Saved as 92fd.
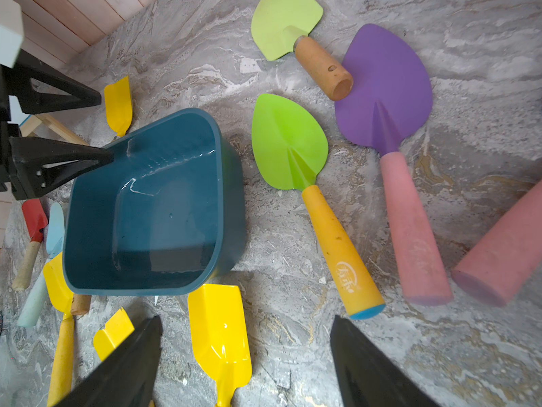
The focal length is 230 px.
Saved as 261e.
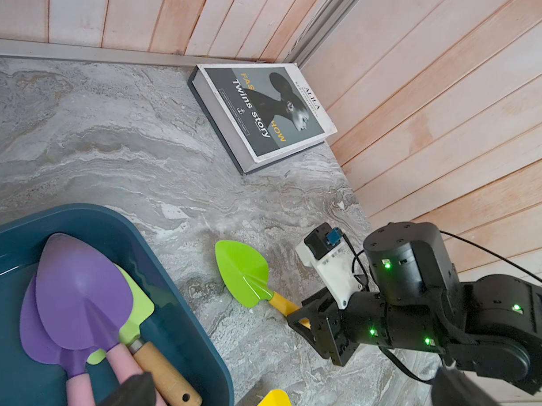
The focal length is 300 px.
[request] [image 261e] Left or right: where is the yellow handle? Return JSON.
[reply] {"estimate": "left"}
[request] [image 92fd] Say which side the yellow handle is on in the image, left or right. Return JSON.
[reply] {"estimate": "right"}
